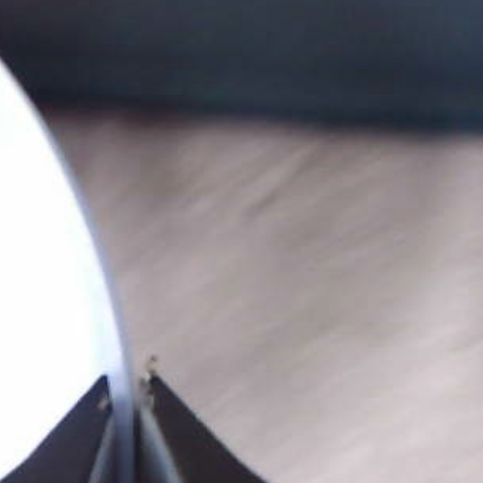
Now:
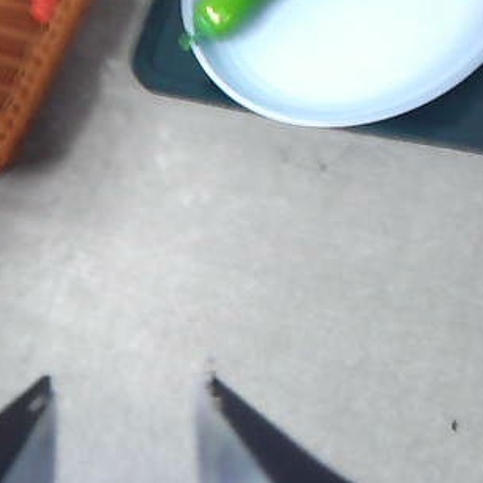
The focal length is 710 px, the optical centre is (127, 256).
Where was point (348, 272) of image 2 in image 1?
[323, 407]
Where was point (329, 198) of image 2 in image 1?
[270, 267]
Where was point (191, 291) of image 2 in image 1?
hidden
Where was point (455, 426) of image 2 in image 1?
out of view
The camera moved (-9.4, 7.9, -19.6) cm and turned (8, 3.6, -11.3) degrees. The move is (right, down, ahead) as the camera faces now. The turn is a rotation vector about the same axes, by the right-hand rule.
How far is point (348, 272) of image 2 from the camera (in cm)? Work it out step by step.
Same point in image 1: (323, 407)
Lens distortion: small
Without the rotation = (323, 407) rotated by (-8, -3.6, 11.3) degrees = (239, 544)
Shift in y = 544 - 272 = 272 px
Pixels from centre = 544 - 256 = 288 px
Depth = (focal length * move down - pixels from centre * move ahead) / shift = (710 * 7.9 - 288 * (-19.6)) / 272 = (5609 - (-5644.8)) / 272 = 11253.8 / 272 = 41.4 cm
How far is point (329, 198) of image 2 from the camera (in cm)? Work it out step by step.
Same point in image 1: (270, 267)
Lens distortion: small
Without the rotation = (270, 267) rotated by (-8, -3.6, 11.3) degrees = (211, 389)
Shift in y = 389 - 198 = 191 px
Pixels from centre = 389 - 256 = 133 px
Depth = (focal length * move down - pixels from centre * move ahead) / shift = (710 * 7.9 - 133 * (-19.6)) / 191 = (5609 - (-2606.8)) / 191 = 8215.8 / 191 = 43.0 cm
